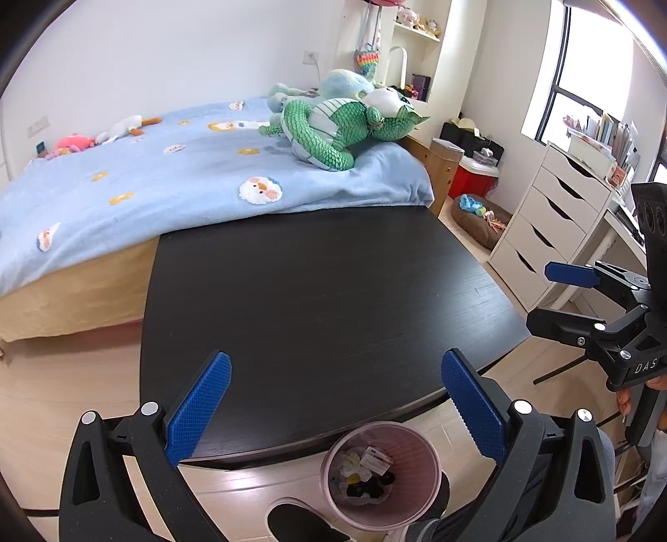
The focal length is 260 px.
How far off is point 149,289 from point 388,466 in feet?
1.906

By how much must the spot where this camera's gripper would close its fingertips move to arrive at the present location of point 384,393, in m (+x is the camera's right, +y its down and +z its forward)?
(0.054, 0.090, 0.134)

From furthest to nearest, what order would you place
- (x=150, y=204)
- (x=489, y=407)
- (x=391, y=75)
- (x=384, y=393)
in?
(x=391, y=75) > (x=150, y=204) > (x=384, y=393) > (x=489, y=407)

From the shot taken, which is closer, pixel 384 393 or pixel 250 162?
pixel 384 393

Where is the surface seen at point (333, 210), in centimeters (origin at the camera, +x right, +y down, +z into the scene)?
(-0.6, -14.6, 50.6)

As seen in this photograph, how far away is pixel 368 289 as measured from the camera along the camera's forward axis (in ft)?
1.215

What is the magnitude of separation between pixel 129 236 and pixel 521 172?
1.948 metres

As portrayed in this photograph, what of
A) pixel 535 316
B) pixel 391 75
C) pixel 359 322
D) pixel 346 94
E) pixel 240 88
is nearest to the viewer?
pixel 535 316

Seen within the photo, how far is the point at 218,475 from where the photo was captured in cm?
43.1

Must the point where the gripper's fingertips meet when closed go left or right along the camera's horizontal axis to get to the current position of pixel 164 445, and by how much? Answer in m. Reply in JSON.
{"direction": "left", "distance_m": 0.052}

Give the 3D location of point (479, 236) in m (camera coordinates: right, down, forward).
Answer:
(0.764, -0.245, 1.211)

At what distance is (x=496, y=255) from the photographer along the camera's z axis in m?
1.066

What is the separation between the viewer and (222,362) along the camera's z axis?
0.101m

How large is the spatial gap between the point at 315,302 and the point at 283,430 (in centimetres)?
17.1

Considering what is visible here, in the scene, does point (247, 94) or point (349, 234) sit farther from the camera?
point (247, 94)

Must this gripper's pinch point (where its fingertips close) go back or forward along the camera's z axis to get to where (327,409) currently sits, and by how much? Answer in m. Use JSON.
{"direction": "forward", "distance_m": 0.115}

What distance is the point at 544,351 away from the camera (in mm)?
792

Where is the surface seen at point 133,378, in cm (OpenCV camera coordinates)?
(-58.4, 27.6, 52.7)

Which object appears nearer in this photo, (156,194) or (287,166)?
(156,194)

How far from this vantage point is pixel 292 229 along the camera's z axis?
444 mm

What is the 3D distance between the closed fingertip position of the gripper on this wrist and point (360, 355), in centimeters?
17.5

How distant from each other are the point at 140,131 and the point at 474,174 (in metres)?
1.923

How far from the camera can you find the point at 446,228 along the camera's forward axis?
1.735 feet

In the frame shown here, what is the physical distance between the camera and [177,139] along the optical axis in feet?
2.372

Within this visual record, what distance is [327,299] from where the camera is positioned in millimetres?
348

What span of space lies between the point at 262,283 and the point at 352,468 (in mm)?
444

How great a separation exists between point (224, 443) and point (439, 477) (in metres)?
0.362
